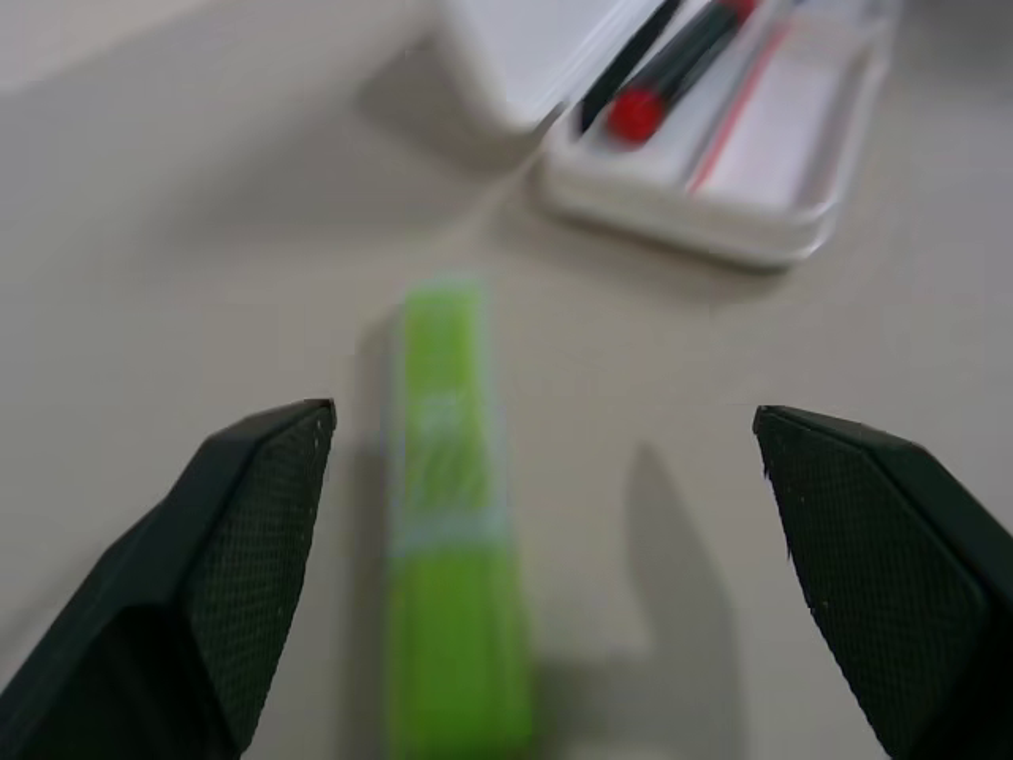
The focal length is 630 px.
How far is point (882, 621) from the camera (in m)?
0.069
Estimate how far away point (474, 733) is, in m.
0.098
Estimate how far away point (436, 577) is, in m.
0.113
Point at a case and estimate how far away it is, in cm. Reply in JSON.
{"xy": [739, 181], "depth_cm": 20.7}
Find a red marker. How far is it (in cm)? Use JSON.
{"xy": [641, 106], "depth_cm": 20.8}
